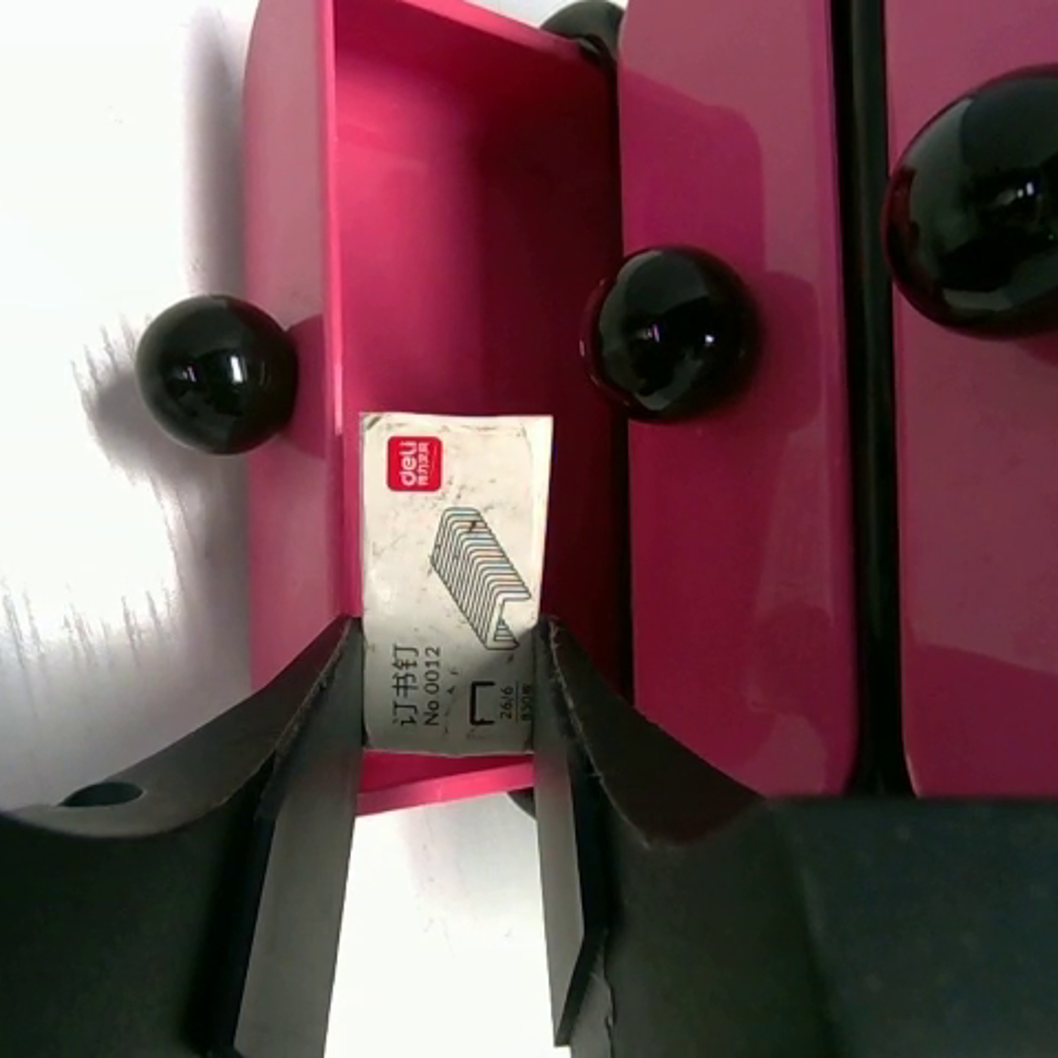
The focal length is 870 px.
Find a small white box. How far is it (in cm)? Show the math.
Position in the image: (455, 552)
Edges: (456, 417), (456, 754)
Span in the image = 754 - 417 = 337 px
Actual span: about 5.3 cm
Distance from the camera = focal length * actual span / span in the image = 870 * 5.3 / 337 = 13.7 cm
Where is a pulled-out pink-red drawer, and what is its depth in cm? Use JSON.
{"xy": [289, 331], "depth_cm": 16.7}
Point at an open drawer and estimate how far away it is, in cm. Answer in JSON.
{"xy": [217, 371], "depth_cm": 15.4}
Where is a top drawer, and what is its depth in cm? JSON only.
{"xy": [1028, 199], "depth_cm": 9.6}
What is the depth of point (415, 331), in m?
0.219
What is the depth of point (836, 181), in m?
0.136
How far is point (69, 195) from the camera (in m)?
0.184
